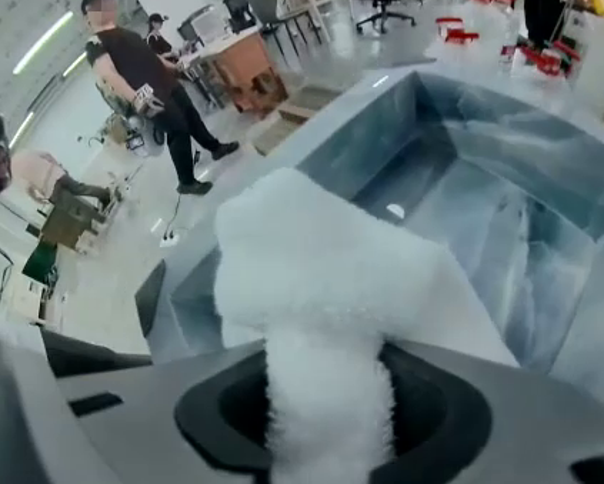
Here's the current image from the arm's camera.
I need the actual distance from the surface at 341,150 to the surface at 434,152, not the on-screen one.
About 17.2 cm.
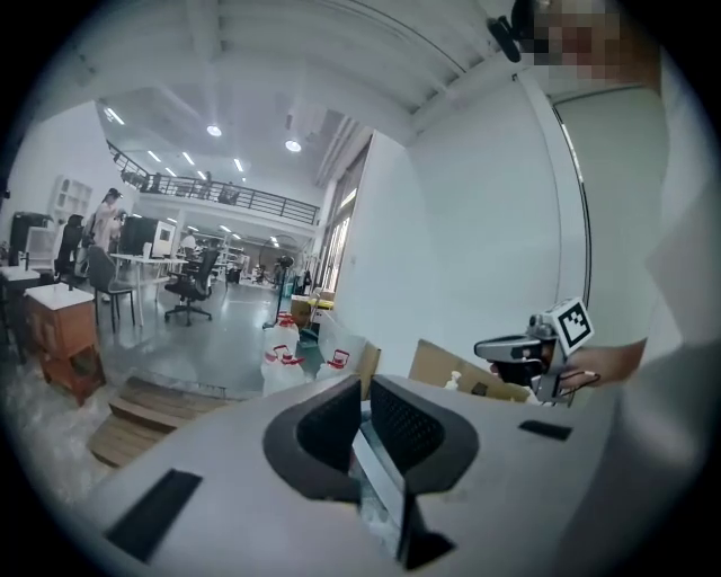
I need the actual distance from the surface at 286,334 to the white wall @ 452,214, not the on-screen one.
About 147.8 cm.
